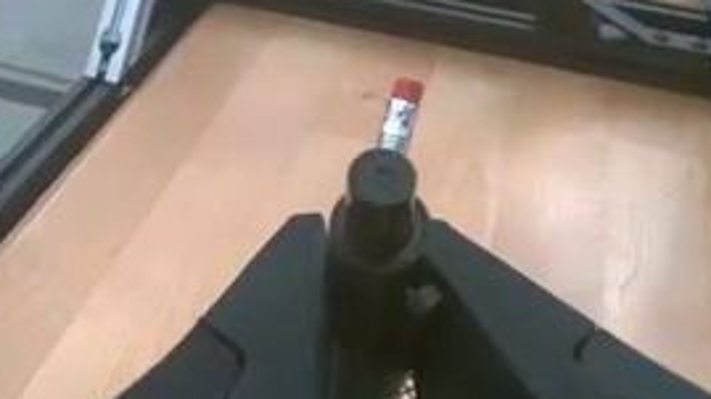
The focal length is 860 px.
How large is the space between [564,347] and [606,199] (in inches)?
13.35

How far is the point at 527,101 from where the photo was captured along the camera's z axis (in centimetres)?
45.6

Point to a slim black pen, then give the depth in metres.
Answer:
(376, 223), 0.094 metres

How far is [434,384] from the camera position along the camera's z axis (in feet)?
0.304

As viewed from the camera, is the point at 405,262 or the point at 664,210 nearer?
the point at 405,262

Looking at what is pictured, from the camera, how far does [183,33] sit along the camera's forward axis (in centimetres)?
48.4

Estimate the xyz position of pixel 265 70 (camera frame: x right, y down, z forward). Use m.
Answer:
(-0.050, -0.071, 0.462)

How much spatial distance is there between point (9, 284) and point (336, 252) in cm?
26.3

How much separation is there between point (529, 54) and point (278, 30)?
14.5 cm

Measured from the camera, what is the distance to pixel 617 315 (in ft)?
1.121

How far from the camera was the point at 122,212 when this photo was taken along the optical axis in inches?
14.24

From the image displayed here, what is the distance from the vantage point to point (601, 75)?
0.482 metres

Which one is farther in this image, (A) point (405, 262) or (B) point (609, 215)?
(B) point (609, 215)

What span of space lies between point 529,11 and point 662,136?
100mm

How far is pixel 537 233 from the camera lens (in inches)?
14.76

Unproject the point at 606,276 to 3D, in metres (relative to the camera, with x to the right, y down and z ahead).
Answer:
(0.101, 0.030, 0.358)

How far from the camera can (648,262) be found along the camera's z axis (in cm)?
36.6

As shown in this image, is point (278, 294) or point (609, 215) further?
point (609, 215)
